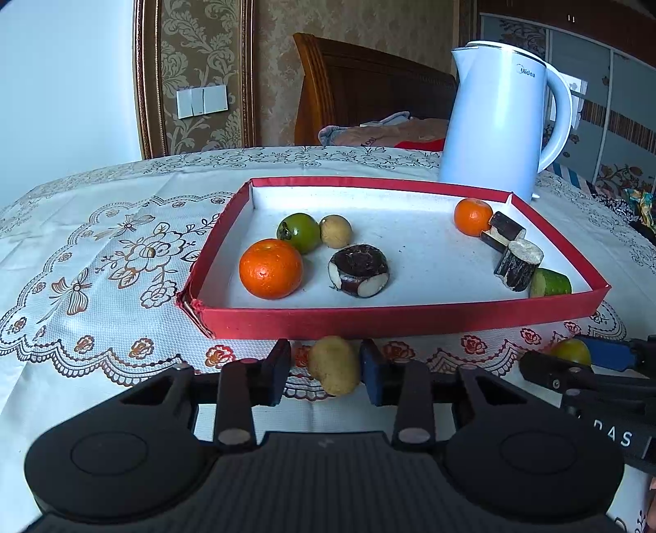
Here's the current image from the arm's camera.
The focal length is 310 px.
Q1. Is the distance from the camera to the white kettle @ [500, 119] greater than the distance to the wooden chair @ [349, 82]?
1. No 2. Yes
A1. 1. No

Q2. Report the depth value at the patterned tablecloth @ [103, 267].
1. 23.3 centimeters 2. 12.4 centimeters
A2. 1. 23.3 centimeters

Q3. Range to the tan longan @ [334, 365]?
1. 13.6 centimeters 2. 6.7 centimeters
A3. 1. 13.6 centimeters

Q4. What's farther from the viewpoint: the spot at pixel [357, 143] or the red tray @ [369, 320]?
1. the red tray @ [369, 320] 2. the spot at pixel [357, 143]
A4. 2. the spot at pixel [357, 143]

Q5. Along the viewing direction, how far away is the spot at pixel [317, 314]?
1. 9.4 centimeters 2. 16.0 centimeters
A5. 2. 16.0 centimeters

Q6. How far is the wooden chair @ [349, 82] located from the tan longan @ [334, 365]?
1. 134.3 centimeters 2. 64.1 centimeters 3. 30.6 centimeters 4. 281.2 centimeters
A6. 1. 134.3 centimeters

